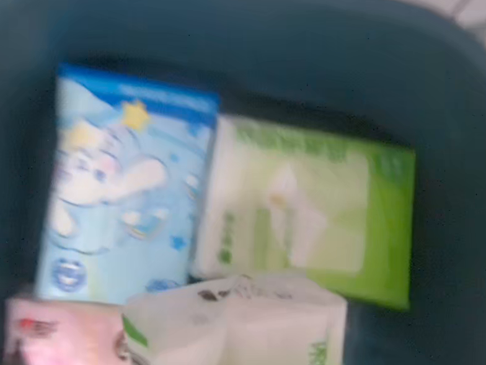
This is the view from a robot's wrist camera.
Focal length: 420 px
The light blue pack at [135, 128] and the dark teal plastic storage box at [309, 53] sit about 5.9 cm from each other.
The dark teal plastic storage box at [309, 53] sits 13.0 cm from the camera.
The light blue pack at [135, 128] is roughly 4.8 cm across.
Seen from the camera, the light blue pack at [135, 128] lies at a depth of 13.4 cm.
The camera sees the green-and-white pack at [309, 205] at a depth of 14.1 cm.
